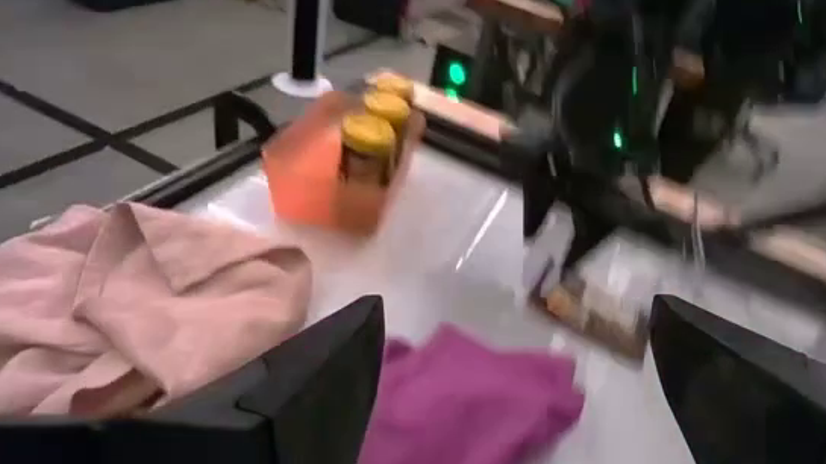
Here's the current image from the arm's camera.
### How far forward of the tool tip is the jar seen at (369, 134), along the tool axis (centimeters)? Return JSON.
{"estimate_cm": 35.7}

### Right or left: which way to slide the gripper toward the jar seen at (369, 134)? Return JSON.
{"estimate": "left"}

